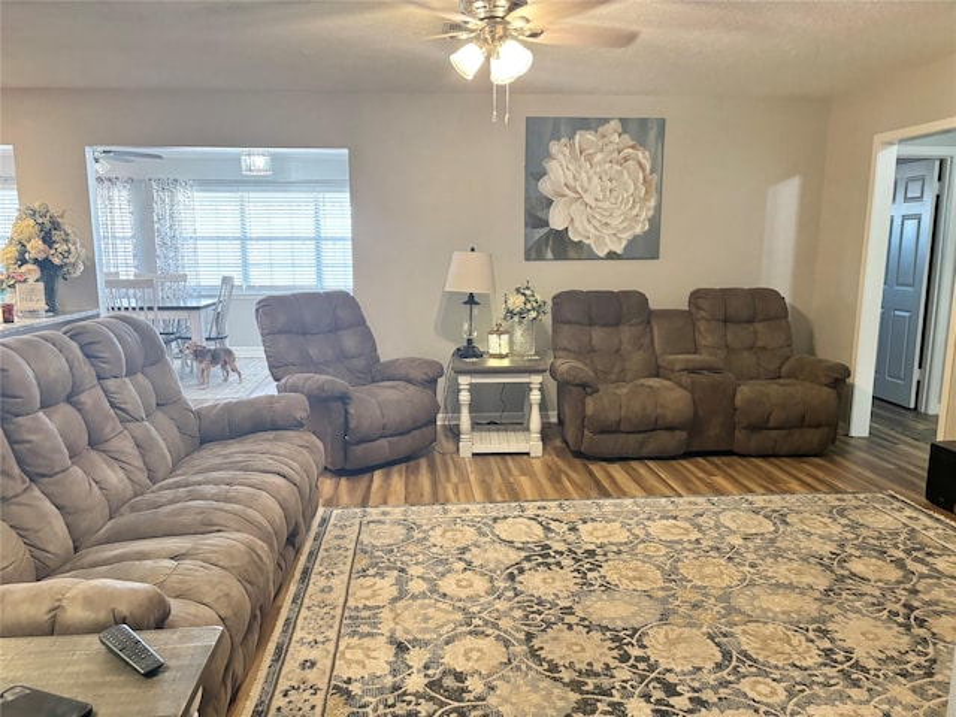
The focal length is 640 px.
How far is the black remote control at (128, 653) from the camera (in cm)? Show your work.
Edges: (106, 628), (159, 672)
Real span across the line of sight ~ 13.6 cm
Span in the image = sqrt((159 - 106)**2 + (672 - 628)**2) = 69 px
Depth = focal length * real span / span in the image = 640 * 13.6 / 69 = 126.1 cm
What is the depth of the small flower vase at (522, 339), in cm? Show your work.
Edges: (523, 319), (524, 356)
Real span across the line of sight ~ 26.3 cm
Span in the image = sqrt((524 - 523)**2 + (356 - 319)**2) = 37 px
Depth = focal length * real span / span in the image = 640 * 26.3 / 37 = 454.9 cm
